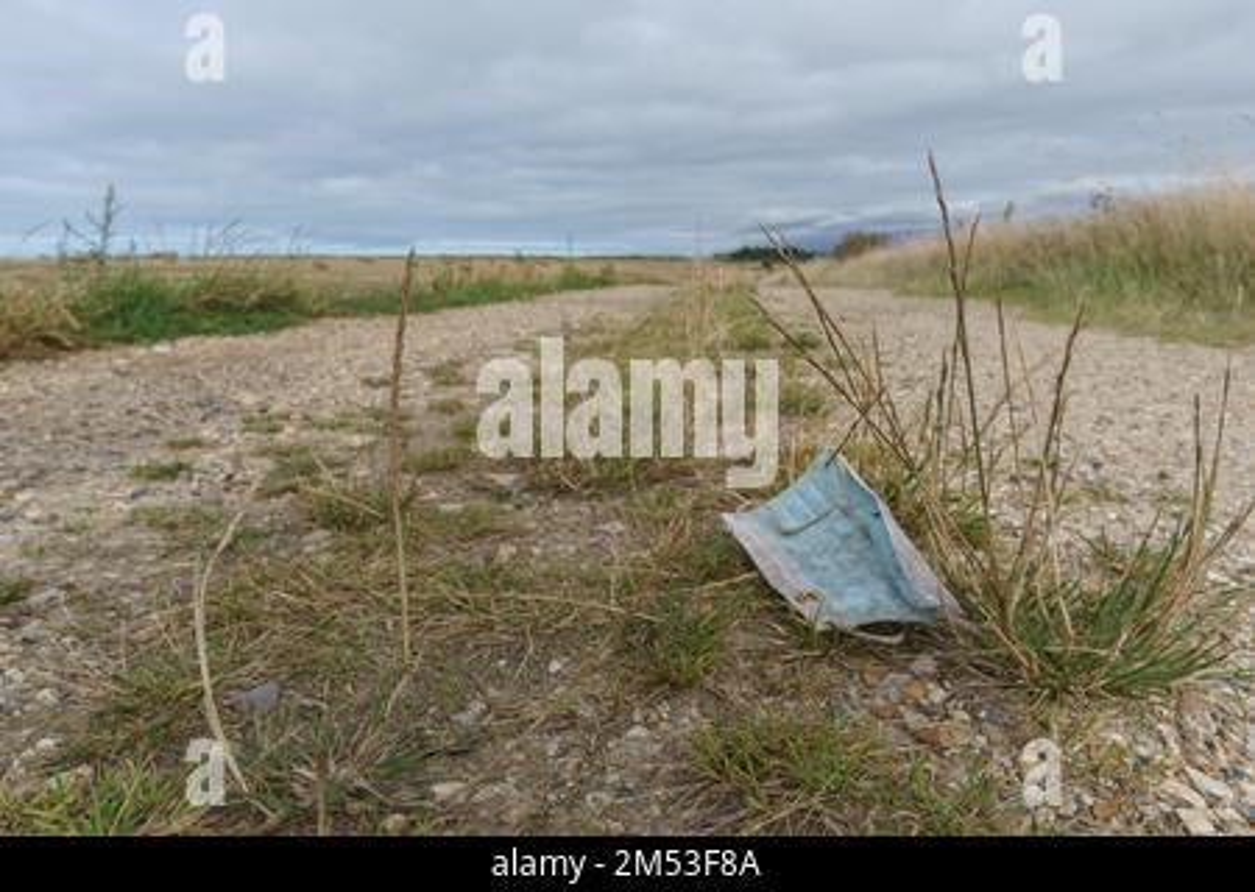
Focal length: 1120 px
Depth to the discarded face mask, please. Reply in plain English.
Relative to the camera, the discarded face mask sits at a depth of 71.0cm.

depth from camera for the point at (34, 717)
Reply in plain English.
From the viewpoint of this photo, the point at (34, 717) is 61.3cm away.

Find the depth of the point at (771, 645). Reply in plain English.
The camera is separated from the point at (771, 645) by 66.5cm.

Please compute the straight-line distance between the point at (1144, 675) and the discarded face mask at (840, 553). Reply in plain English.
The 3D distance between the point at (1144, 675) and the discarded face mask at (840, 553) comes to 18.8cm.

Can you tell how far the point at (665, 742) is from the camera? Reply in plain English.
The camera is separated from the point at (665, 742) by 59.0cm.

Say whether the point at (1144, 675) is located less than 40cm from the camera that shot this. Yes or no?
No

